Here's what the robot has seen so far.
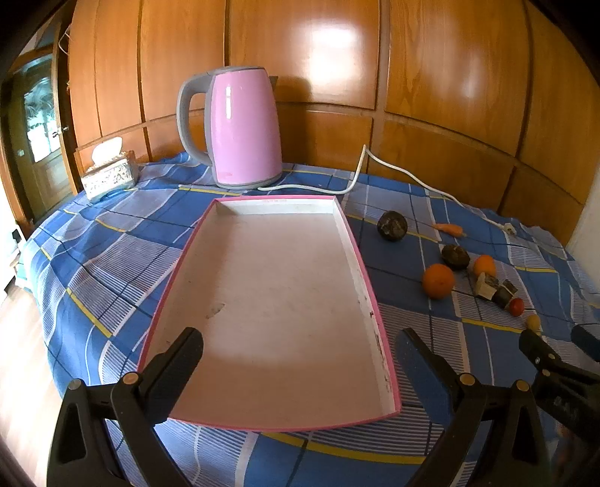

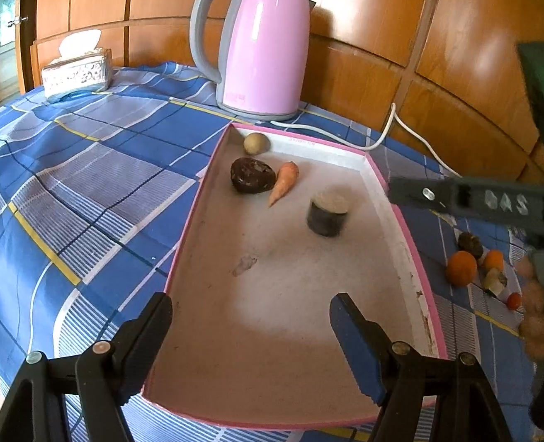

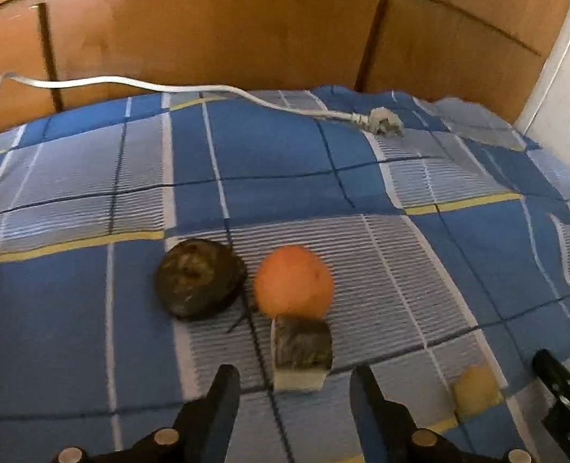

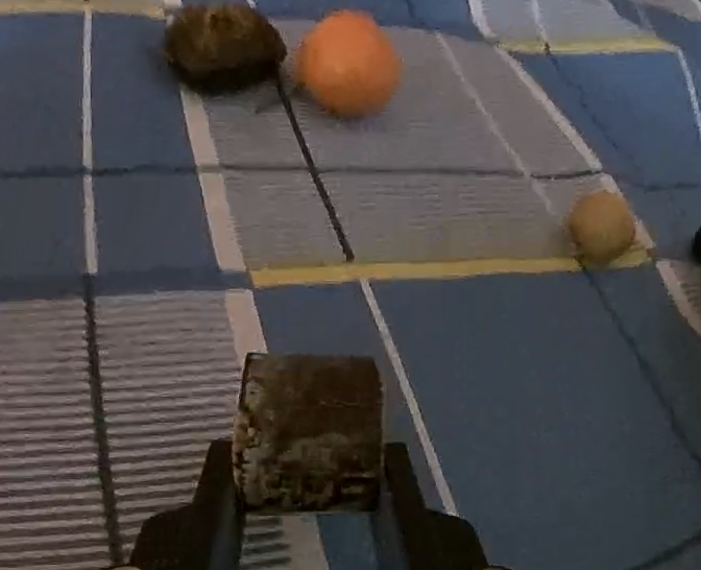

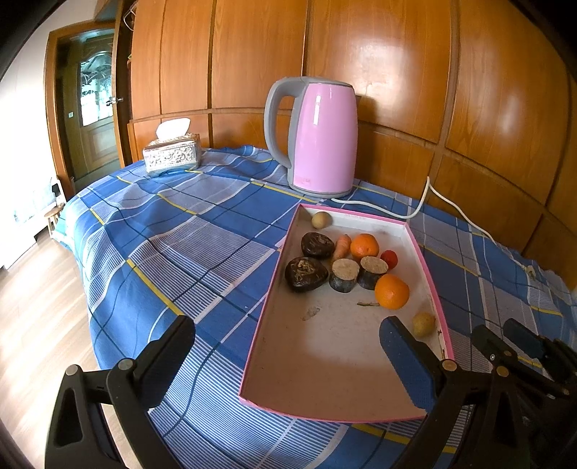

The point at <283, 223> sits 36 cm from the camera.
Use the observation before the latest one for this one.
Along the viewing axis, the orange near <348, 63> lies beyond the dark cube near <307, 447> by 12 cm.
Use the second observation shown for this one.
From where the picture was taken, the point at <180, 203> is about 22 cm away.
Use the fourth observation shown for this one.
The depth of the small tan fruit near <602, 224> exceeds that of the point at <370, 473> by 12 cm.
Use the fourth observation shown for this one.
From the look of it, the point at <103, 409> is 14 cm from the camera.
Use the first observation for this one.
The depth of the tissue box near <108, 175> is 44 cm.
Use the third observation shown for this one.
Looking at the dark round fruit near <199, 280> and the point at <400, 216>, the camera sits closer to the dark round fruit near <199, 280>.
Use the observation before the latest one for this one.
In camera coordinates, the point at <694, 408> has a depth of 20 cm.
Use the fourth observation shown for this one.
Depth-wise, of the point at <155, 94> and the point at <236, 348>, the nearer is the point at <236, 348>.
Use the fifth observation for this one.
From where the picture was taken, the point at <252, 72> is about 52 cm away.
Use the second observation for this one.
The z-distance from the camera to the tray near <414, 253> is 20 cm.
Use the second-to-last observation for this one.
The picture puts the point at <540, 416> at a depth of 18 cm.
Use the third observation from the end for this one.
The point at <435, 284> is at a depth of 20 cm.
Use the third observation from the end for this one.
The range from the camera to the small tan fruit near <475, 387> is 13 cm.
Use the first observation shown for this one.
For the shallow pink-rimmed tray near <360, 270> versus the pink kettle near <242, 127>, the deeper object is the pink kettle.
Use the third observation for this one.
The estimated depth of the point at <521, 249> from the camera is 24 cm.
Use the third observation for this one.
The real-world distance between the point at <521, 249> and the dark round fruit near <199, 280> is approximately 27 cm.
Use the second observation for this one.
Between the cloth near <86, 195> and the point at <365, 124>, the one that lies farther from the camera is the point at <365, 124>.
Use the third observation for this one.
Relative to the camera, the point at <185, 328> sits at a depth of 16 cm.
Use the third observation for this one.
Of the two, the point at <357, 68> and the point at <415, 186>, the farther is the point at <357, 68>.
